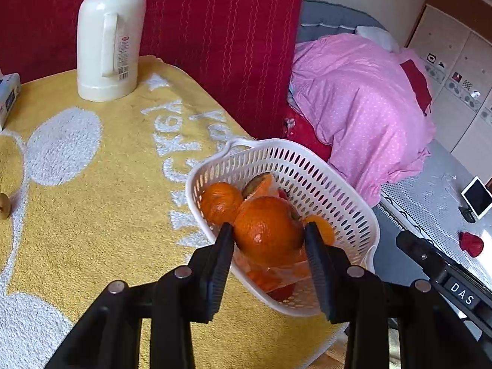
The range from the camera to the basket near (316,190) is 0.27 meters.
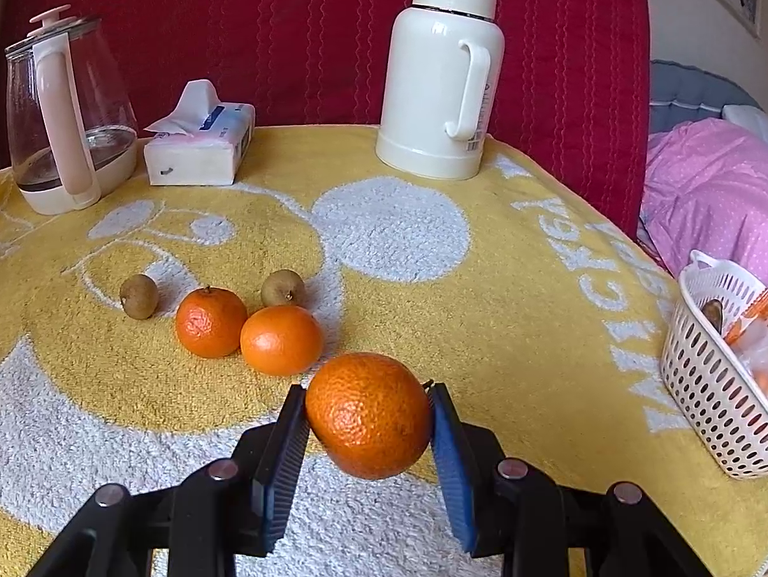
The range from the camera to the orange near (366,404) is 0.10 meters.
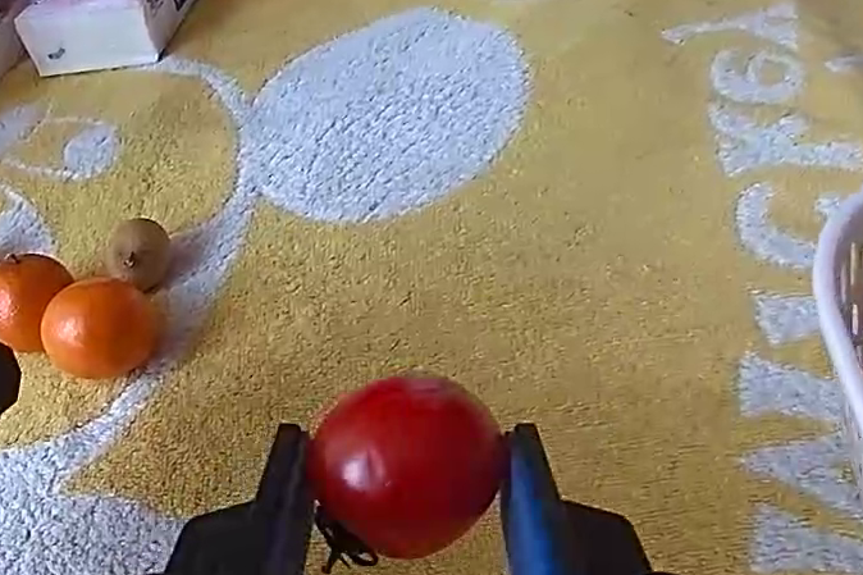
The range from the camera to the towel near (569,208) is 0.29 meters.
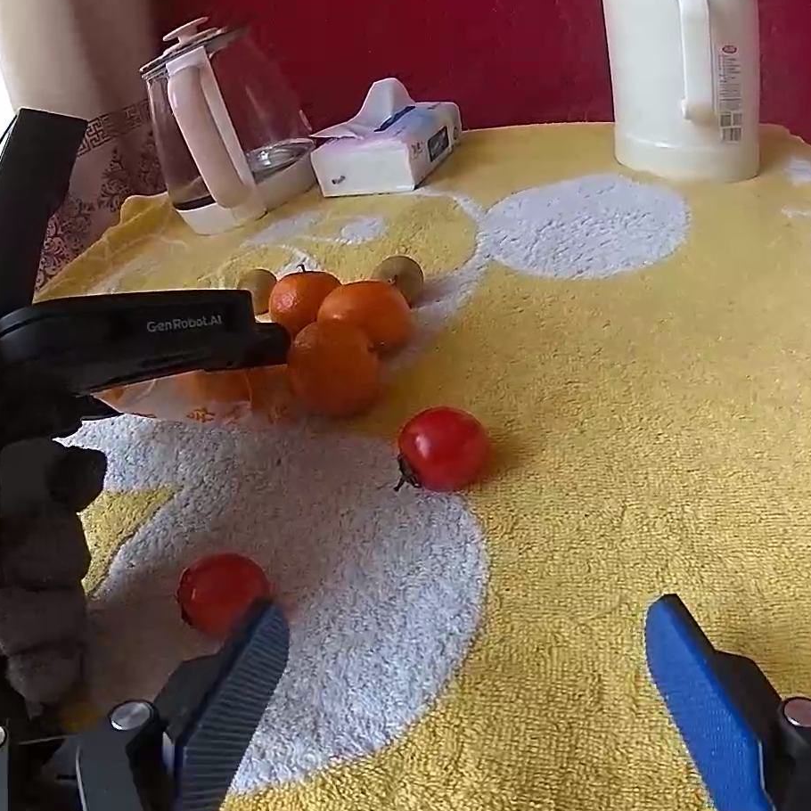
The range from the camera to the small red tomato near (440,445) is 0.17 meters.
